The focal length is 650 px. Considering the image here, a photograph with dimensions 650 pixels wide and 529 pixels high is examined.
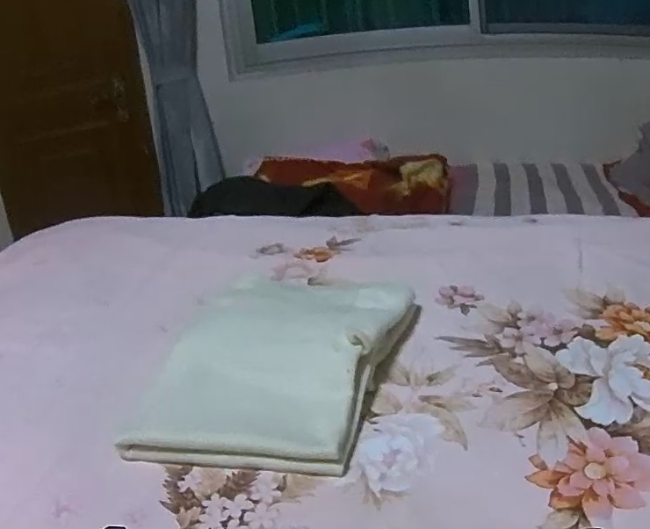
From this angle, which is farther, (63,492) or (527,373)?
(527,373)

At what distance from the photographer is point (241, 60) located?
88.49 inches

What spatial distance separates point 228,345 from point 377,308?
0.142m

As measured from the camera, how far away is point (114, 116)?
7.745 ft

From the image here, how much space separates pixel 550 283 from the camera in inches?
26.22

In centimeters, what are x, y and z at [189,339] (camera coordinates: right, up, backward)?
(-12.0, -6.4, -56.9)

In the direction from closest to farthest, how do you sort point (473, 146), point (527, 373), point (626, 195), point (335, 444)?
point (335, 444) → point (527, 373) → point (626, 195) → point (473, 146)

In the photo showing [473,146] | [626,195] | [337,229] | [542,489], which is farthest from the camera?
[473,146]

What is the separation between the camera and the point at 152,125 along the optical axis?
7.705 ft

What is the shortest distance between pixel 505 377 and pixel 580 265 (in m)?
0.249

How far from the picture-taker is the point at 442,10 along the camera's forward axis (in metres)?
2.092

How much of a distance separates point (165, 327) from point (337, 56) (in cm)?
172.1

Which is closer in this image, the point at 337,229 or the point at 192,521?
the point at 192,521

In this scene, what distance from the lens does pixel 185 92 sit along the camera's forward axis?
86.09 inches

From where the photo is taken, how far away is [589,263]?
2.320ft

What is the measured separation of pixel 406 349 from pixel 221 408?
0.179 m

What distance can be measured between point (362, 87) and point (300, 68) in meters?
0.222

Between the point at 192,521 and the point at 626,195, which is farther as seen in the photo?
the point at 626,195

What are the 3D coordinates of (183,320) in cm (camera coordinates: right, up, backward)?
(-15.0, -5.7, -68.2)

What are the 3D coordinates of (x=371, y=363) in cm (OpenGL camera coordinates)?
(3.7, -8.0, -52.7)

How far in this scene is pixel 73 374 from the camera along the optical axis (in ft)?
1.971

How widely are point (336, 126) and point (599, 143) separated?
897 mm

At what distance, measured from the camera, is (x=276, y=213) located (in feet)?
4.861
